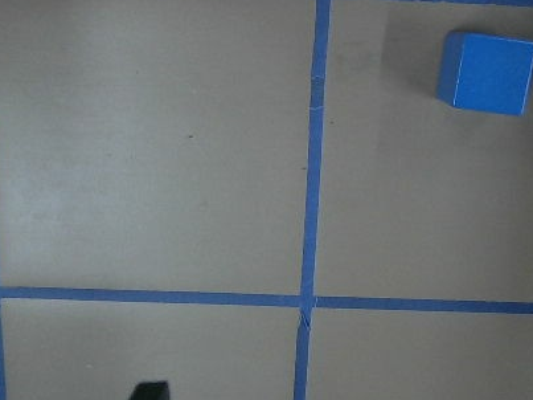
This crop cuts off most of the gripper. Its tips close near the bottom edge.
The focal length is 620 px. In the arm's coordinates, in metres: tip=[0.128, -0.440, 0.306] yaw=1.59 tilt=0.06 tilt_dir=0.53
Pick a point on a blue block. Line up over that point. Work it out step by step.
Blue block: at (486, 69)
Going straight down, the gripper lands at: (313, 179)
Offset right in the picture ≈ 0.115 m
Offset up in the picture ≈ 0.080 m
Picture right, in the arm's axes = (cos(yaw), sin(yaw)) = (cos(1.59), sin(1.59)) = (-0.019, 1.000)
Picture up, in the arm's axes = (-sin(yaw), cos(yaw)) = (-1.000, -0.019)
Move = offset right × picture right + offset up × picture up = 0.115 × (-0.019, 1.000) + 0.080 × (-1.000, -0.019) = (-0.082, 0.113) m
Target = tip + move = (0.128, -0.440) + (-0.082, 0.113) = (0.046, -0.327) m
Distance to move = √((-0.082)² + 0.113²) = 0.140 m
Already lined up (within 0.02 m)? 0.140 ≥ 0.02, so no
